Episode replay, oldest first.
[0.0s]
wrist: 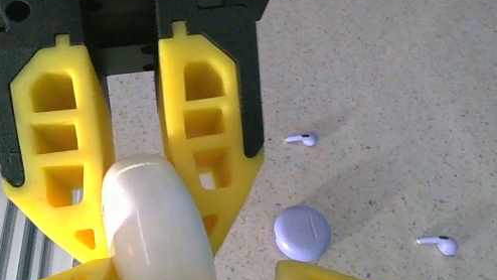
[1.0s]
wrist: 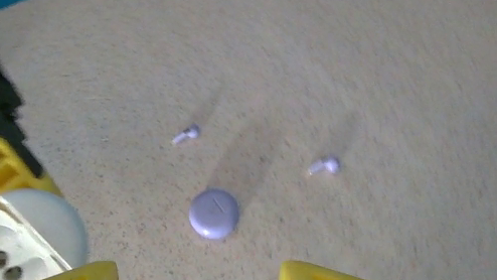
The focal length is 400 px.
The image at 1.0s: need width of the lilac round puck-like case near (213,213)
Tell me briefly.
Side to side, the width of the lilac round puck-like case near (213,213) is about 0.048m.
